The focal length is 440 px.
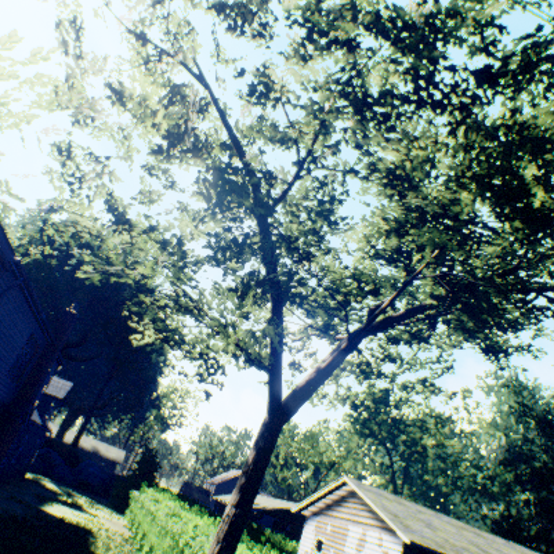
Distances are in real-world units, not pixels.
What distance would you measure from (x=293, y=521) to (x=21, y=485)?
1162 inches

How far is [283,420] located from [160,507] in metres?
13.6

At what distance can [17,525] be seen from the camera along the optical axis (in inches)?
594

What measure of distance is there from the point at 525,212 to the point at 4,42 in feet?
25.3

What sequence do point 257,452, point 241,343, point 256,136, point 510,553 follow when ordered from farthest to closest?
point 510,553
point 241,343
point 257,452
point 256,136

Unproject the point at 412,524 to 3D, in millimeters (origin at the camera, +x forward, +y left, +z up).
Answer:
(20572, -5921, -10979)

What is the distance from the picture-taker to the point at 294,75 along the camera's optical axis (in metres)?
8.08

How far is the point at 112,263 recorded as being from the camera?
351 inches

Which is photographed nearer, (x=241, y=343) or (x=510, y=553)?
(x=241, y=343)

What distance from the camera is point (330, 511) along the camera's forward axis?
84.0 ft

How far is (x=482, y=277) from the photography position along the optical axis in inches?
419

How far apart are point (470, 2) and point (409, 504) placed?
25.3m

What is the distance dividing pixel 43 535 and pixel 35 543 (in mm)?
1516

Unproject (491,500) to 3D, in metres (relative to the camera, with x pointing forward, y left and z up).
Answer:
(70.48, -31.87, -33.58)

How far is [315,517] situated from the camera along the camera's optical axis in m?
26.9

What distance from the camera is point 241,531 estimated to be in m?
8.67

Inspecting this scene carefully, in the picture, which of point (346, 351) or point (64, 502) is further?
point (64, 502)

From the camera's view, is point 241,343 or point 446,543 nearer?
point 241,343

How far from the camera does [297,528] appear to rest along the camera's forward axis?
46014 millimetres

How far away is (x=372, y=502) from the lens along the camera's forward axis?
69.9 feet

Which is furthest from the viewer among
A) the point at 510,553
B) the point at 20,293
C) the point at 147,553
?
the point at 510,553

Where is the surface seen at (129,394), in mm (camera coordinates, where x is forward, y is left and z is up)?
(67158, 23096, -18038)

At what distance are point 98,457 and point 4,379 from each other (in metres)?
69.5
